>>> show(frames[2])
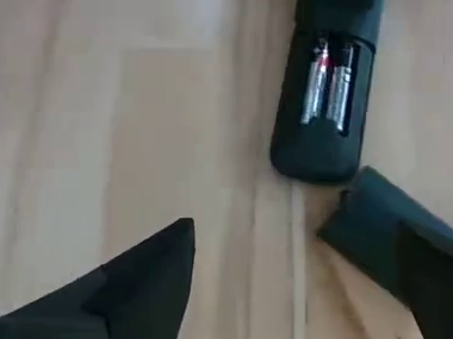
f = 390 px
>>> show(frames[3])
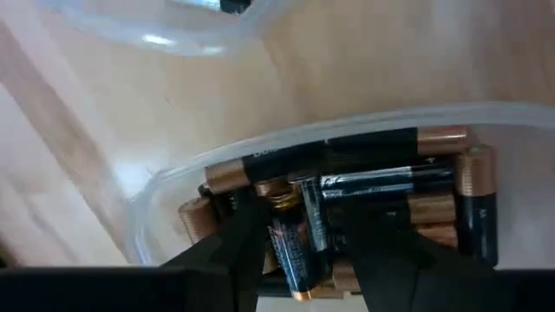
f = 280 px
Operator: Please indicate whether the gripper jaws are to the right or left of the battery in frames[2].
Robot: left
